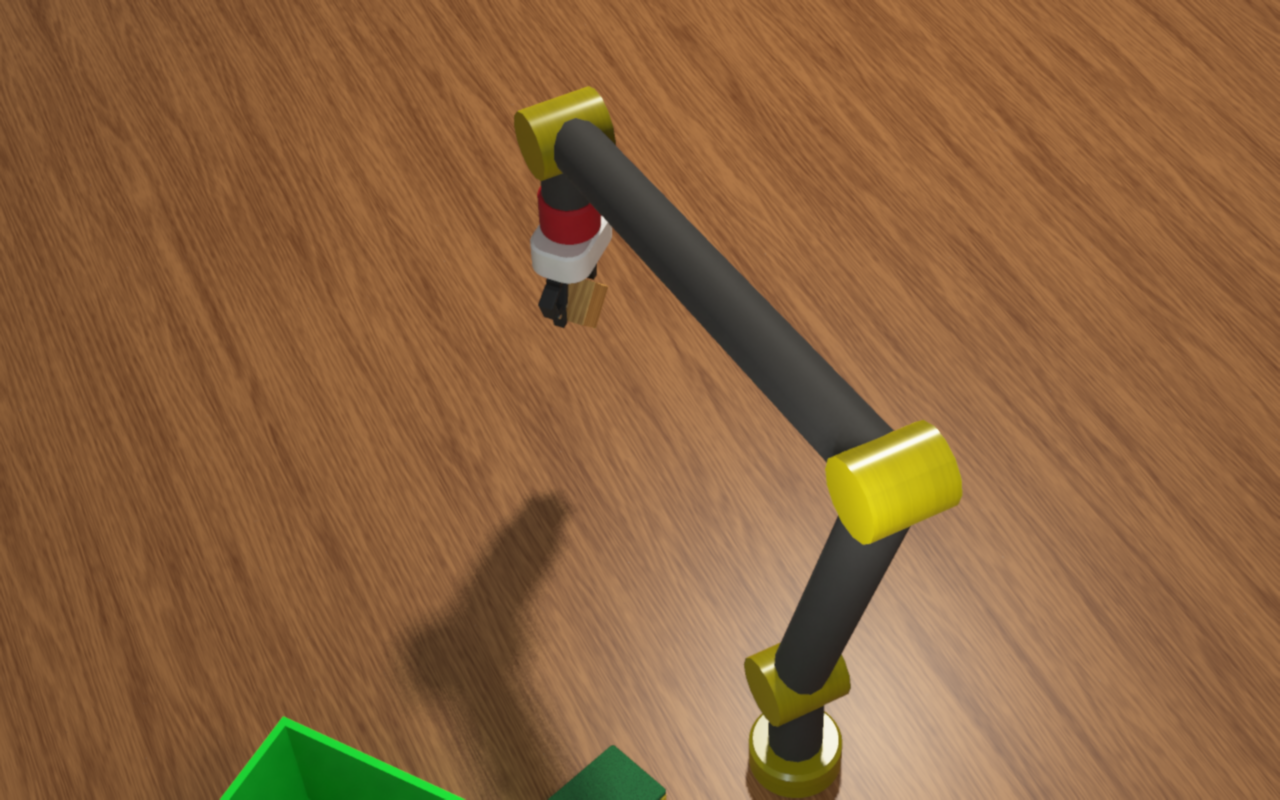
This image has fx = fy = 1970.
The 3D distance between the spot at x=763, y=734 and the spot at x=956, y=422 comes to forty-five centimetres.
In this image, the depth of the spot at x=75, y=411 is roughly two hundred eleven centimetres.
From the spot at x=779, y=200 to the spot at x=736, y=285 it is eighty-three centimetres.
